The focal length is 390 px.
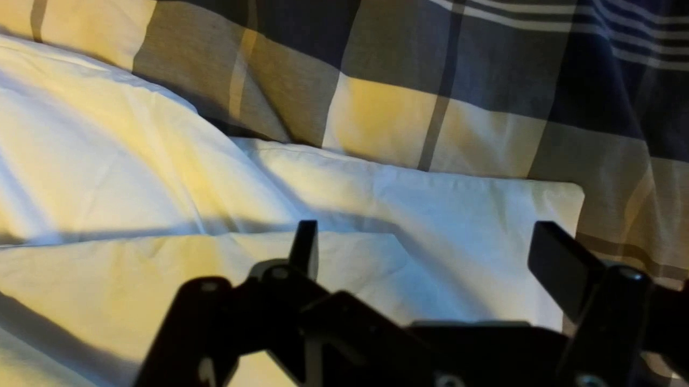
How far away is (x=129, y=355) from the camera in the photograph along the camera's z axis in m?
0.218

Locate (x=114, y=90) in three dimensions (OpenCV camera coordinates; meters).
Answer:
(-0.155, -0.070, 0.263)

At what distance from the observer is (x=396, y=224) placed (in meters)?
0.258

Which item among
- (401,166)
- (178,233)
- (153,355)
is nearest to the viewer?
(153,355)

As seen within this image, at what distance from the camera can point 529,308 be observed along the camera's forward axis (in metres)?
0.249

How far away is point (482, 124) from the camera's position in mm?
280

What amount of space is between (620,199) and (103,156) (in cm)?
35.0

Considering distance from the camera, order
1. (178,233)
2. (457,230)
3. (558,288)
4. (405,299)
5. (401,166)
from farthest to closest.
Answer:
(401,166) > (457,230) > (178,233) > (405,299) > (558,288)

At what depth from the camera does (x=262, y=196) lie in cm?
24.1

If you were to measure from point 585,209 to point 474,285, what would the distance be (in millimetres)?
107

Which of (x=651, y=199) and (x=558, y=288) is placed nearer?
(x=558, y=288)

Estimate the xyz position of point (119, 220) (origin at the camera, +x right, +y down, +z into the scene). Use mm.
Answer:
(-135, 15, 234)

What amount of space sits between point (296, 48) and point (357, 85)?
0.050 metres

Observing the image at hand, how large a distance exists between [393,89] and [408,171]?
0.059 meters

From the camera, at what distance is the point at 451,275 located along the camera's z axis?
0.250 m

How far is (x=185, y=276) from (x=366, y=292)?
10.2cm

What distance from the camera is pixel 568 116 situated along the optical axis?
27.4 centimetres

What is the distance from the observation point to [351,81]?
0.281 m

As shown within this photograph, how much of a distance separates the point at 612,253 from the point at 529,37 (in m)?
0.166

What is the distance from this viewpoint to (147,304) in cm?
21.9

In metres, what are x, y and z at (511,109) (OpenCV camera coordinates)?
(0.115, -0.061, 0.279)

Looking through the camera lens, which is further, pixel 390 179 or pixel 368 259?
pixel 390 179

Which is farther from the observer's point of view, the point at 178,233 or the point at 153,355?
the point at 178,233
